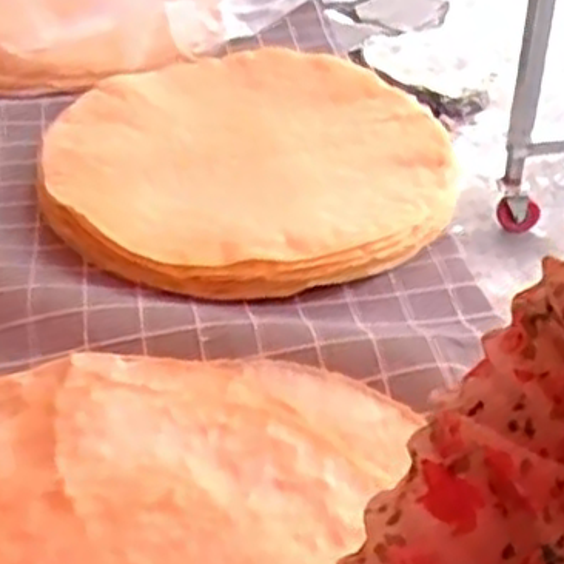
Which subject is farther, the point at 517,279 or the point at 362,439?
the point at 517,279

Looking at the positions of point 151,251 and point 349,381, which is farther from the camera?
point 151,251

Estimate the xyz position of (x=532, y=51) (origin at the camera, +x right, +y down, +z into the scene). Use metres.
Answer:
(0.467, -0.429, 1.801)

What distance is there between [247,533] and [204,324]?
7.46 inches

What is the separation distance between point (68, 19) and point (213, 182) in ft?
1.091

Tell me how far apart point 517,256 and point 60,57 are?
1.121m

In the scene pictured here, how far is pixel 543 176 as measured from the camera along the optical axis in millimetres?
2107

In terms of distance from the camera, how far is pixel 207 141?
896 millimetres

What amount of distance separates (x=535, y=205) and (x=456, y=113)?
1.248ft

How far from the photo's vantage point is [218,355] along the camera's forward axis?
2.254 ft

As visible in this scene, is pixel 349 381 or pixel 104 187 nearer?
pixel 349 381

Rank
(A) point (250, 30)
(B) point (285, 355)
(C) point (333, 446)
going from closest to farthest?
1. (C) point (333, 446)
2. (B) point (285, 355)
3. (A) point (250, 30)

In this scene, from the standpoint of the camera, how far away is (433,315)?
736 mm

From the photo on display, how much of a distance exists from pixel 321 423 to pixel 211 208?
9.28 inches

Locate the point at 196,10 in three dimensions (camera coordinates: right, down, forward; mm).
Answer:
(-94, -297, 1064)

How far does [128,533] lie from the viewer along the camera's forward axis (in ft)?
1.803

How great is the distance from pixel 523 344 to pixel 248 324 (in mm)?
361

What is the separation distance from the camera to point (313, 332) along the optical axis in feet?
2.301

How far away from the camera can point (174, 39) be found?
3.447ft

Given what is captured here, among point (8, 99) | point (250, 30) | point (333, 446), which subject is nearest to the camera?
point (333, 446)

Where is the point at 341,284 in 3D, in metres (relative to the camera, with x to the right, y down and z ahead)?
(0.045, 0.002, 0.752)

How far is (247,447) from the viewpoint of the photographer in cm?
61.0

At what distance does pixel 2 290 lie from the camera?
0.740 metres
